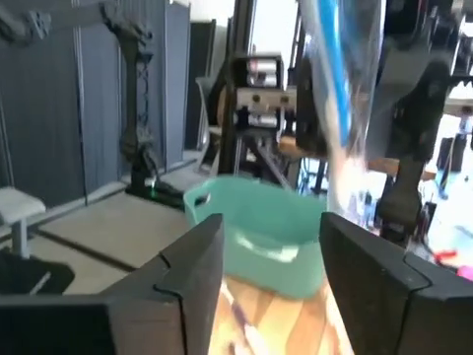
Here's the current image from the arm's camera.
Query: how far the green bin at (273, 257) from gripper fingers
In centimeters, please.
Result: 40.1
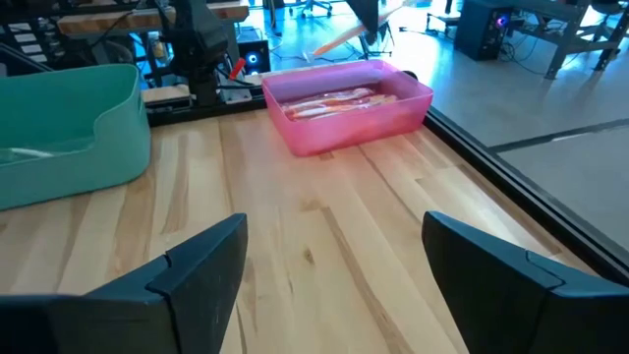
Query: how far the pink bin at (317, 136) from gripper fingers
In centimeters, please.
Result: 37.9
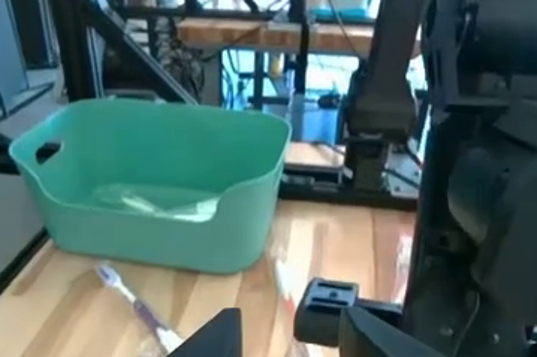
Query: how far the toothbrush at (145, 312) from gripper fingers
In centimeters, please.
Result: 37.3
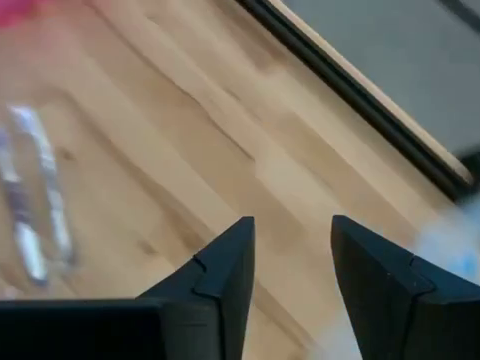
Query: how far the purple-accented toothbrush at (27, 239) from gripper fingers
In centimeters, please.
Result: 35.8
